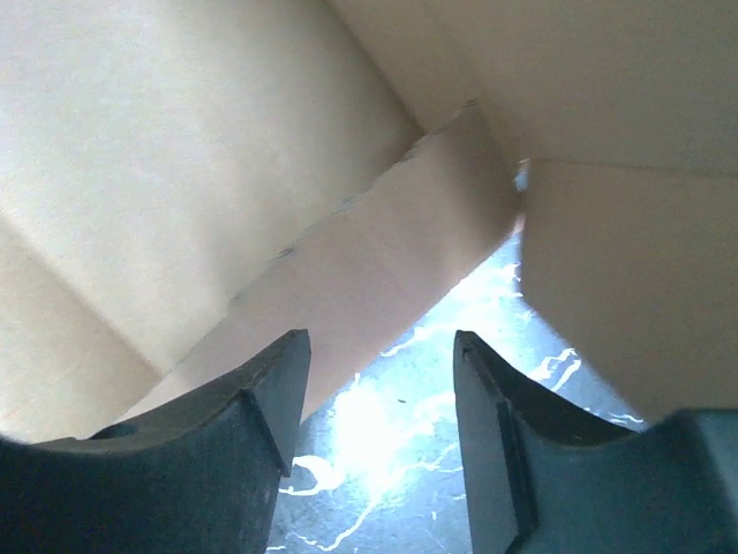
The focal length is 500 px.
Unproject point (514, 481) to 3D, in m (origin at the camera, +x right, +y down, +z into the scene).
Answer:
(0.021, 0.029, 0.069)

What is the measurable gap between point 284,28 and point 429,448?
0.826 feet

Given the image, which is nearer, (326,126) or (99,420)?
(99,420)

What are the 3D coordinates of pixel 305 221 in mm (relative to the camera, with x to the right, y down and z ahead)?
(-35, -31, 281)

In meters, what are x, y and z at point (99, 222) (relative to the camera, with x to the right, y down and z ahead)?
(-0.135, -0.027, 0.260)

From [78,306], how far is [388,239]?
16.4 cm

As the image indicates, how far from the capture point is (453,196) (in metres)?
0.193

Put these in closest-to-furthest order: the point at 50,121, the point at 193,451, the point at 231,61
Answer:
the point at 193,451 → the point at 50,121 → the point at 231,61

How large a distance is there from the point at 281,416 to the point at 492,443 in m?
0.051

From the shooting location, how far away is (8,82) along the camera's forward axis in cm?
26.3

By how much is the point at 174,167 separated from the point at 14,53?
0.095 metres

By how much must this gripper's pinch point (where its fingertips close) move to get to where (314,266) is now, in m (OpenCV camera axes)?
(-0.022, -0.023, 0.030)

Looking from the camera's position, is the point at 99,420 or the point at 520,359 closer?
the point at 99,420

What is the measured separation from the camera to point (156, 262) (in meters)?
0.262

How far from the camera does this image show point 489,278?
0.996 ft

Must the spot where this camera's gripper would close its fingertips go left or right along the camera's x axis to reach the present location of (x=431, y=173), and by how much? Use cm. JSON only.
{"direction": "right", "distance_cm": 2.1}

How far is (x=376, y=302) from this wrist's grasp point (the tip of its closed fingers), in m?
0.042

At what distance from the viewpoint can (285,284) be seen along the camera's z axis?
0.582ft

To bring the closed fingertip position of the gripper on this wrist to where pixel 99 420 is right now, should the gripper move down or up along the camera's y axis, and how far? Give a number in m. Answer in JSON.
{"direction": "down", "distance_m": 0.049}

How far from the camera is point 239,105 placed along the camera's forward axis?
0.933ft

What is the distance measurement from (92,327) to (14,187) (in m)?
0.078

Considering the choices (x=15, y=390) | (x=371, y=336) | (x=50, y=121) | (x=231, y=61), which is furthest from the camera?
(x=231, y=61)

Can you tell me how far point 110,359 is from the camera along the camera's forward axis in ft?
0.820

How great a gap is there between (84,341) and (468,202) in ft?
0.636

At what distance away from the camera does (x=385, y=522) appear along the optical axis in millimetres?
264

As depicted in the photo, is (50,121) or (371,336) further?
(50,121)

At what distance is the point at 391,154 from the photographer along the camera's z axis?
0.292 metres
